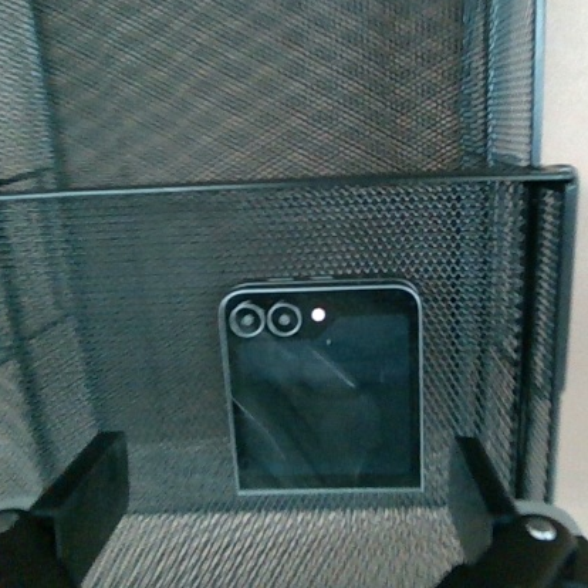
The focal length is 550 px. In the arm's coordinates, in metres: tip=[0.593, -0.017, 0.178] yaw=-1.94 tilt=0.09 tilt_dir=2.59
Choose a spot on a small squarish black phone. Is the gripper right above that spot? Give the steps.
Small squarish black phone: at (324, 389)
Going straight down, the gripper lands at: (302, 383)
Error right in the picture ≈ 0.009 m
Error up in the picture ≈ -0.003 m
Picture right, in the arm's axes = (cos(yaw), sin(yaw)) = (cos(-1.94), sin(-1.94)) = (-0.361, -0.933)
Picture up, in the arm's axes = (-sin(yaw), cos(yaw)) = (0.933, -0.361)
Move = error right * picture right + error up * picture up = 0.009 * (-0.361, -0.933) + (-0.003) * (0.933, -0.361) = (-0.006, -0.007) m
New position = tip + move = (0.593, -0.017) + (-0.006, -0.007) = (0.587, -0.024) m
Length of the move = sqrt((-0.006)^2 + (-0.007)^2) = 0.009 m
Lined up (within 0.02 m)? 0.009 < 0.02, so yes
